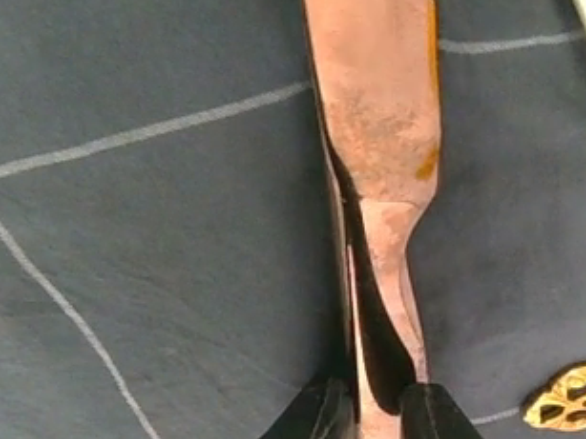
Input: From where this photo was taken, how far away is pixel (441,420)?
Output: Maybe 11 centimeters.
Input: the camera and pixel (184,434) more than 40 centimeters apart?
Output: no
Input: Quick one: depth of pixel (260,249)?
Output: Roughly 13 centimeters from the viewpoint.
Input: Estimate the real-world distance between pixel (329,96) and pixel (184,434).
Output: Around 9 centimeters, point to point.
